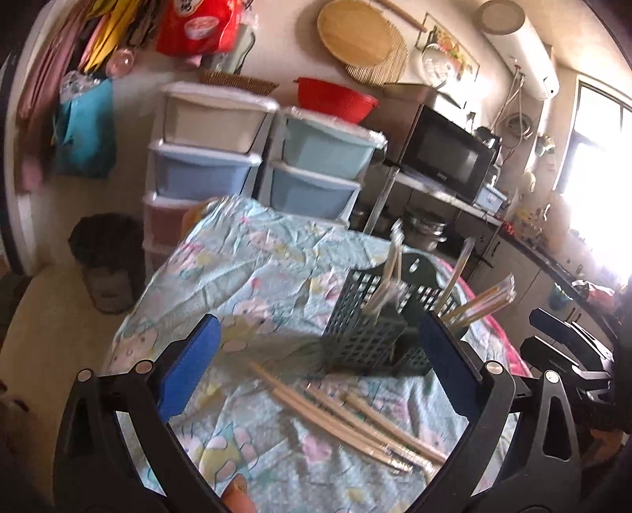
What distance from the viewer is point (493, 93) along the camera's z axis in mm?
1148

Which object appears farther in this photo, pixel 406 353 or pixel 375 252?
pixel 375 252

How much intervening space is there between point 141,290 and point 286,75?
1.023 m

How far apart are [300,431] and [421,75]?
4.793 ft

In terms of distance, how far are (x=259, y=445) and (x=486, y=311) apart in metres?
0.306

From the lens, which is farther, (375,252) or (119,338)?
(375,252)

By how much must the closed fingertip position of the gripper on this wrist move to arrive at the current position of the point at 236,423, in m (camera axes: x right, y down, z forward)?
(-0.079, 0.136, 0.058)

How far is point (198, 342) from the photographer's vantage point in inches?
3.31

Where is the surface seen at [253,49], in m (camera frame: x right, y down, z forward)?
(-0.238, -0.783, 0.677)

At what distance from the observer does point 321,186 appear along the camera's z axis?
0.741 m

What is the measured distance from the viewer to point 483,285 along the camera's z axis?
1449 mm

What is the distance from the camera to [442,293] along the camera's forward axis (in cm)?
32.7

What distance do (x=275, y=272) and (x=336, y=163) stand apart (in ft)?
1.467

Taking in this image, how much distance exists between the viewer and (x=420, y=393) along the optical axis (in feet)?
0.934

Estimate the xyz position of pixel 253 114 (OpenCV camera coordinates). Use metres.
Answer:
(-0.169, -0.376, 0.579)

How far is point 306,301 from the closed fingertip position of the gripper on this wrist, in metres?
0.267

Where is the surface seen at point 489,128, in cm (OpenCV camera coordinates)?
(132.4, -93.2, 131.4)

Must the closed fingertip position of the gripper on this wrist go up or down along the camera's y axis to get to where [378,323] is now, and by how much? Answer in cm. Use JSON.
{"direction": "down", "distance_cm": 4.3}

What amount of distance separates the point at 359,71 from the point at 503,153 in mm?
1411

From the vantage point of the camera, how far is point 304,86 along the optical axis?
0.658 meters

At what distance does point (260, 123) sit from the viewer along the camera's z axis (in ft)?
2.072

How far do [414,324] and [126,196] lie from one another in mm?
1097

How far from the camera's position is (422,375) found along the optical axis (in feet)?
1.039

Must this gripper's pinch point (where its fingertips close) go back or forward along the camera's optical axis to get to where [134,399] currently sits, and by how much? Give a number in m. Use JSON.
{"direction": "back", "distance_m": 0.083}

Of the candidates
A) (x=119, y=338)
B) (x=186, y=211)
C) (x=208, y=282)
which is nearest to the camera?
(x=119, y=338)

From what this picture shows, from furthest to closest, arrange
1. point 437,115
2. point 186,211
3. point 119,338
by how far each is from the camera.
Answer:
1. point 437,115
2. point 186,211
3. point 119,338

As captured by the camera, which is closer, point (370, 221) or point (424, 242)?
point (370, 221)
